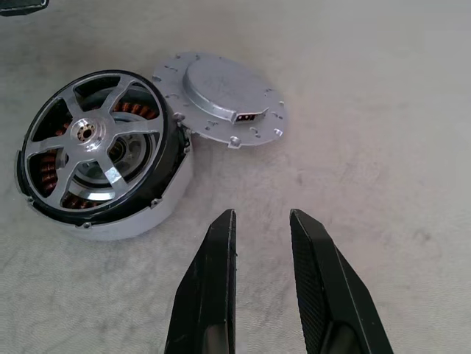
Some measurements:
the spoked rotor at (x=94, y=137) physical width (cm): 7.9
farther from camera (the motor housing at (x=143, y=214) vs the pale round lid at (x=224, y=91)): pale round lid
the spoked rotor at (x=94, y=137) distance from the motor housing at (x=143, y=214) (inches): 1.7
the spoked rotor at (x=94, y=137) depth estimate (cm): 13.9
